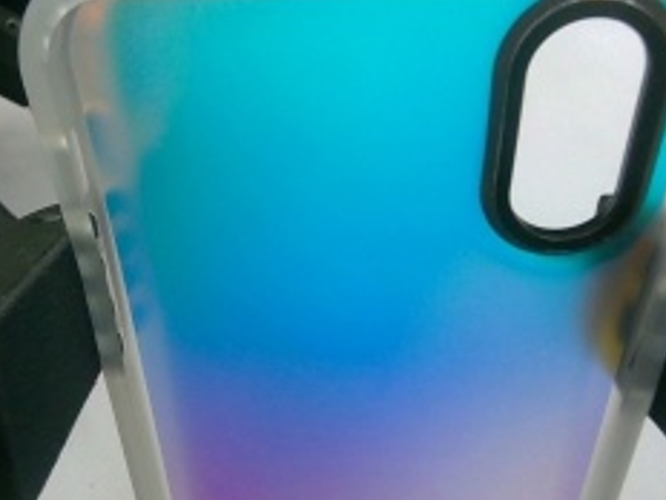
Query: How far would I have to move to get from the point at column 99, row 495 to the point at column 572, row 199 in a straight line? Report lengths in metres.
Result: 0.234m.
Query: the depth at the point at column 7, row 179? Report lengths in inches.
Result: 13.4in.
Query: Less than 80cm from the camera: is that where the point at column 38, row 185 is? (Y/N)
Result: Y.
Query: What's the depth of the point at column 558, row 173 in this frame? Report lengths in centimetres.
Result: 29.4cm.
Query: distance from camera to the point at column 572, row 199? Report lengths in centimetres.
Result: 28.5cm.
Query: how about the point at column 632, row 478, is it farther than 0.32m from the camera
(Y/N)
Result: N.
